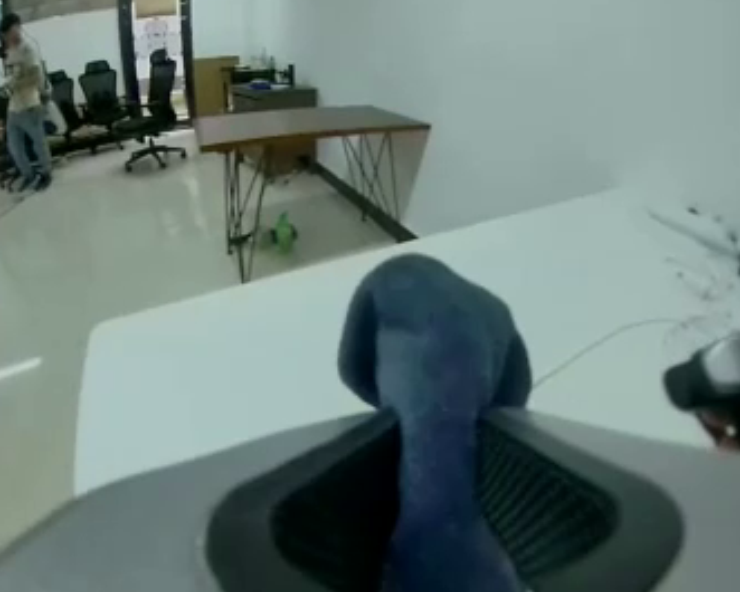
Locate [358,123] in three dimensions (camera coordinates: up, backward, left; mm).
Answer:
(739, -1346, 64)

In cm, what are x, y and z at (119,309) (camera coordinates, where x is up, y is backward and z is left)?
(-9.4, -149.4, 120.6)

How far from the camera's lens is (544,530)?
7.4 cm

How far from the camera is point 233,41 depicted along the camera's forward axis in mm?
3549

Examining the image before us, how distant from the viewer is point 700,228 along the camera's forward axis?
544 millimetres

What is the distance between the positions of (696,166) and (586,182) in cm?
33.6

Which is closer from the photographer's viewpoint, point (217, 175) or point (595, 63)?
point (595, 63)

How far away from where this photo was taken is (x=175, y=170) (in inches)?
111.23

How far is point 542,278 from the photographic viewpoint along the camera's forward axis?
444 millimetres

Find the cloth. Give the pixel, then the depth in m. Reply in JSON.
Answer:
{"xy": [432, 340], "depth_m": 0.095}

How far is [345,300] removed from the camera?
414 millimetres

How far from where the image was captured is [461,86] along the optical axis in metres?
1.18

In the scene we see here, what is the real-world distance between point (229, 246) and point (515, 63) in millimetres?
1652

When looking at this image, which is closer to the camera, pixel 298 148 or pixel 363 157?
pixel 363 157

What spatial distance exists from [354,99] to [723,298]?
2.08m

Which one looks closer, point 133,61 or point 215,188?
point 215,188

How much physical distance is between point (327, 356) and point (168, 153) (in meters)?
3.86

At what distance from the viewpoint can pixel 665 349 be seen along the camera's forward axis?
321 mm
